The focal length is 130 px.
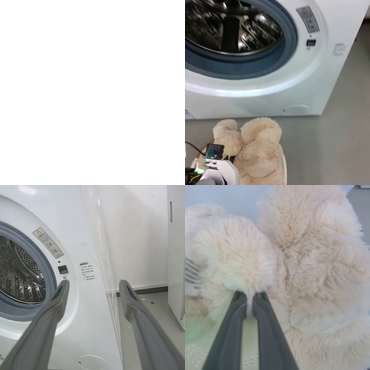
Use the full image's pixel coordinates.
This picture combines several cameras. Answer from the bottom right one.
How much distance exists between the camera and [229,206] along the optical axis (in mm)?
273

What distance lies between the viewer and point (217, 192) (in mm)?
227

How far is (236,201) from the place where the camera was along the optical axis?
264 mm

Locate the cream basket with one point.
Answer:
[190, 354]

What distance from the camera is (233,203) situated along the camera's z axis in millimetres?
268

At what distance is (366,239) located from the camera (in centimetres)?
57.0

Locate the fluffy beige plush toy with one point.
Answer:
(295, 269)
